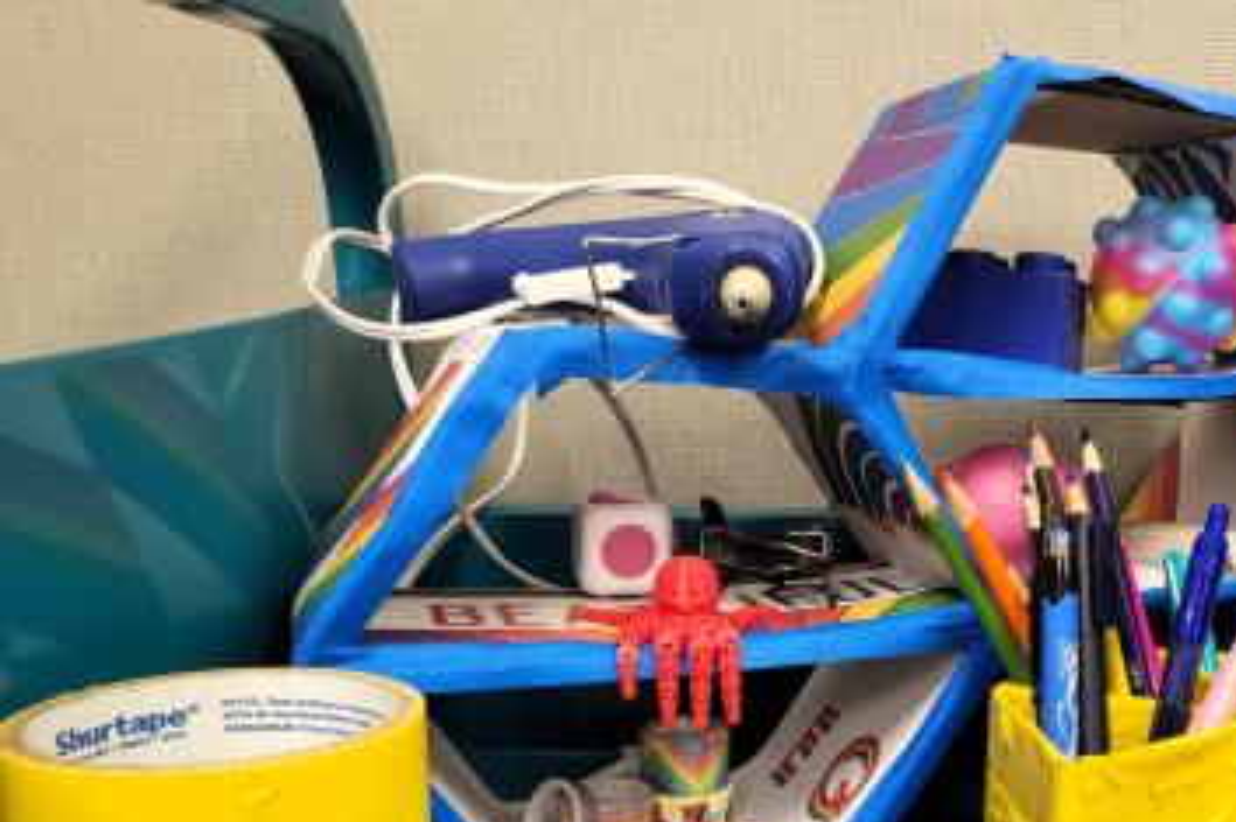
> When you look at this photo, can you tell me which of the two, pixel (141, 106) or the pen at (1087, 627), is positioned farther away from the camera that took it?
pixel (141, 106)
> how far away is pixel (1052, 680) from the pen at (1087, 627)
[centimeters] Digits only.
1.8
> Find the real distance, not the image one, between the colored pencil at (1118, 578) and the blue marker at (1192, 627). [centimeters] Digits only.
2.5
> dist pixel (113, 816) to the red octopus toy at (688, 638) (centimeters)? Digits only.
19.2
